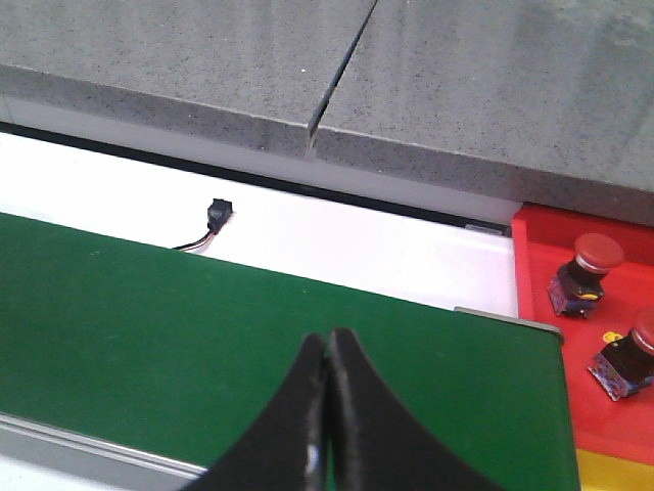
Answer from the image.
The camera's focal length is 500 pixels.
How far does the TCP still need to travel forward to reach the level of the red tray located at (531,265), in millimeters? Use a full sentence.
Answer:
Measured along the approach axis, the fingertips are short of the red tray located at (531,265) by 364 millimetres.
Looking down from my wrist, is the red tray located at (531,265) off to my left?
Answer:
No
